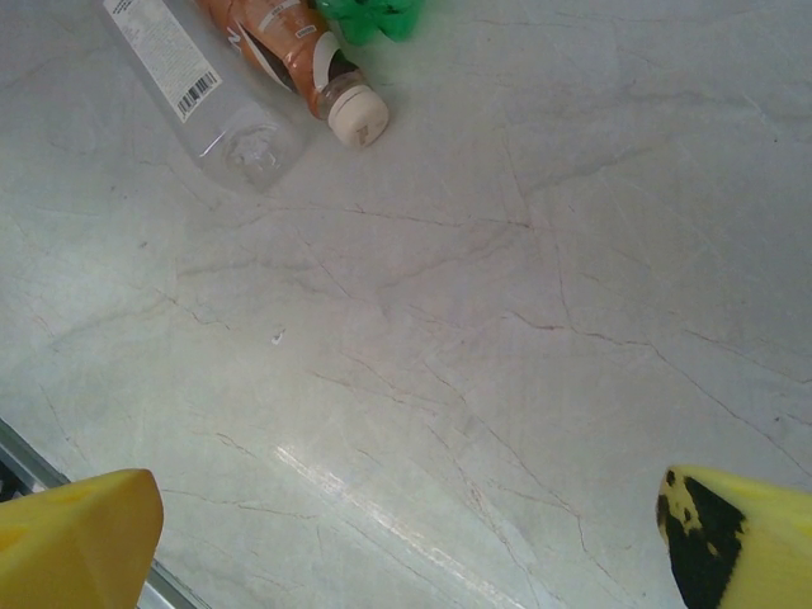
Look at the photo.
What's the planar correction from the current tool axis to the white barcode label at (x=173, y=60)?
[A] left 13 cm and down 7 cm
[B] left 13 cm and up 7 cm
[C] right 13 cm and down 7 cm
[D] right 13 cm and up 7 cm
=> [B]
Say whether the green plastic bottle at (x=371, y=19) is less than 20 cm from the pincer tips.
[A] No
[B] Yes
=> [A]
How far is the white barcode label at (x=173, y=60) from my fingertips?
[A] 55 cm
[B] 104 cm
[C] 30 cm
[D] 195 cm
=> [C]
